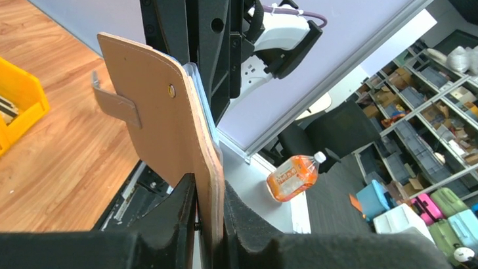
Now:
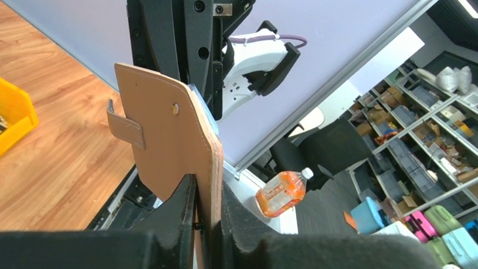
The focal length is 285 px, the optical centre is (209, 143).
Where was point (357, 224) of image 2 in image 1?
[362, 207]
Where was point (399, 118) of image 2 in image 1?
[407, 100]
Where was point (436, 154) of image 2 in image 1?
[445, 136]
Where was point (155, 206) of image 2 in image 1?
[168, 192]
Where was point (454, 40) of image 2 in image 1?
[468, 18]
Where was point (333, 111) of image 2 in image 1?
[340, 94]
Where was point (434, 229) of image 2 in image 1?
[440, 212]
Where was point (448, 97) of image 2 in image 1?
[458, 77]
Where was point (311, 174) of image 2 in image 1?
[324, 158]
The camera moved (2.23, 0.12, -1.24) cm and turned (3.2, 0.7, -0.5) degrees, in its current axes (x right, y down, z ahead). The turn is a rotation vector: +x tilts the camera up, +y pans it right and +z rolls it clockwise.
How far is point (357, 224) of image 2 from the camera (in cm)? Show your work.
Same point in image 1: (362, 207)
Lens distortion: small
Corrected for the turn = (362, 207) rotated by (-3.2, -0.7, 0.5) degrees = (359, 225)
Shift in x = 359 - 357 = 2 px, too small to triangulate
Depth by eye ~ 356.8 cm
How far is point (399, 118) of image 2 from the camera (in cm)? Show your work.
Same point in image 1: (407, 100)
Lens distortion: small
Corrected for the turn = (407, 100) rotated by (-3.2, -0.7, 0.5) degrees = (401, 118)
Shift in x = 401 - 399 = 2 px, too small to triangulate
Depth by eye ~ 476.6 cm
